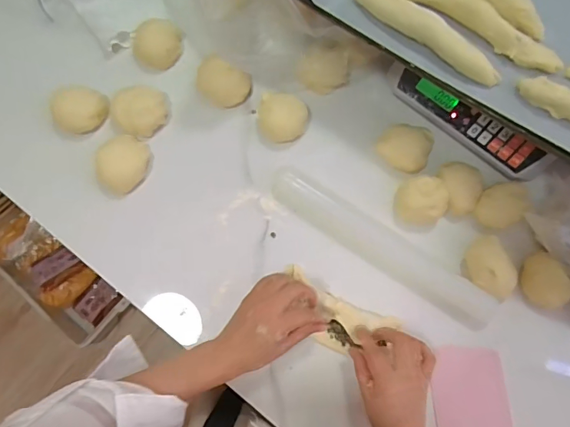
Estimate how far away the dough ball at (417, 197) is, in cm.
54.7
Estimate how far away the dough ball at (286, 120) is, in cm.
57.1
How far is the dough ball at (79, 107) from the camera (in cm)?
58.0
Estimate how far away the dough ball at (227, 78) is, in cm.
57.2
